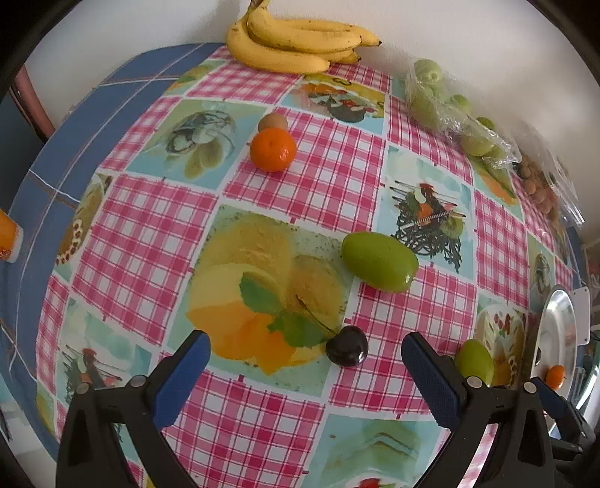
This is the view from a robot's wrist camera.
From where this photo was taken, how far away is the surface at (299, 128) (millimetres)? Format: JSON

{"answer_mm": 197}

which is deeper the surface at (256, 240) or the surface at (254, 363)
Format: JSON

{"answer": "surface at (256, 240)"}

What's the length of the vector from the surface at (163, 305) to the surface at (396, 128) (millimetres)? Format: JSON

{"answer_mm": 286}

The surface at (163, 305) — depth (millimetres)? Format: JSON

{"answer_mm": 141}

Given 300 millimetres, is the surface at (184, 313) nearer the camera than that? Format: JSON

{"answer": true}

What's the z-distance of the surface at (396, 128) from the camera (millimetres)? Format: JSON

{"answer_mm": 215}

Is the surface at (386, 419) less than 230 millimetres out from the lens? Format: JSON

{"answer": true}

